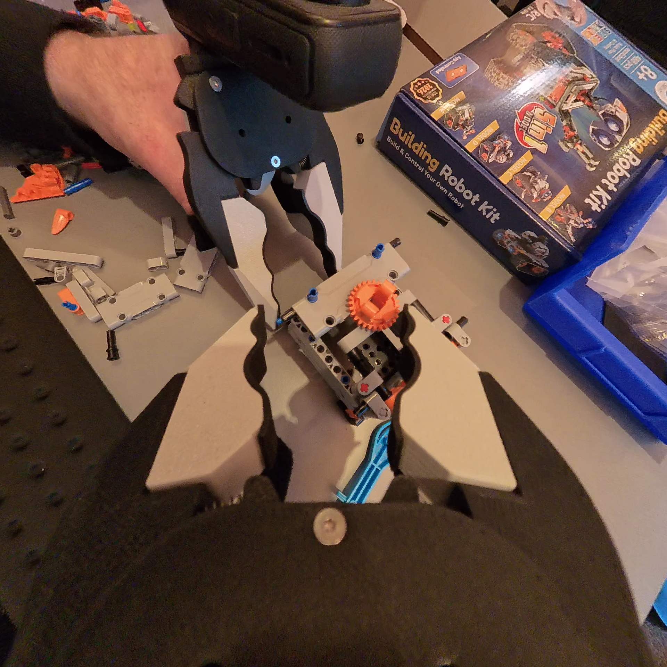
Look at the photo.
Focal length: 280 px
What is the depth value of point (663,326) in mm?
254

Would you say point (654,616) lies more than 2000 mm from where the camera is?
No.

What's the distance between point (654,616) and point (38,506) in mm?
1650

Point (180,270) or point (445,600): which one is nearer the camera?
point (445,600)

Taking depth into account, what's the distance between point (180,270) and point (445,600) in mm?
265

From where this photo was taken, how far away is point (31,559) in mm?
167

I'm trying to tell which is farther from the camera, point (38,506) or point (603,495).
point (603,495)

